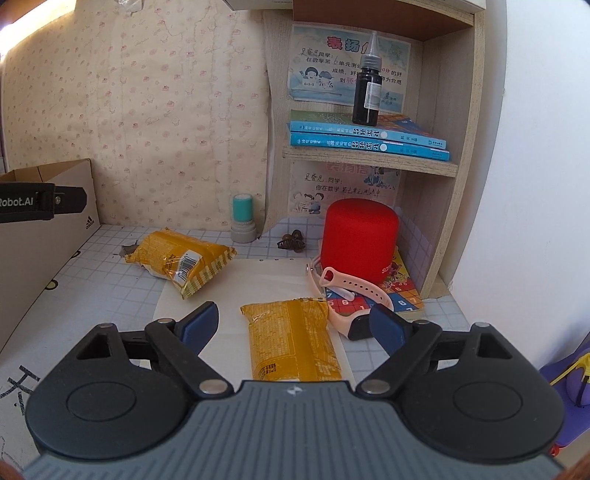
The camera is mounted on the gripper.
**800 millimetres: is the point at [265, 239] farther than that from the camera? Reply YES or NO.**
NO.

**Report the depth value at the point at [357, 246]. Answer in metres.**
The point at [357, 246] sits about 0.252 metres away.

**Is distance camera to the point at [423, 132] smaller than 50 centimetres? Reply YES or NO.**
YES.

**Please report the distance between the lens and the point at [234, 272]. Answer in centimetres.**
Around 30.8 centimetres.

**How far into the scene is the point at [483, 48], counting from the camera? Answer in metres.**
0.153 metres from the camera.

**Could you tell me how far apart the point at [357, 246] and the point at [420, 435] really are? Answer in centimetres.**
Close to 21.8 centimetres.

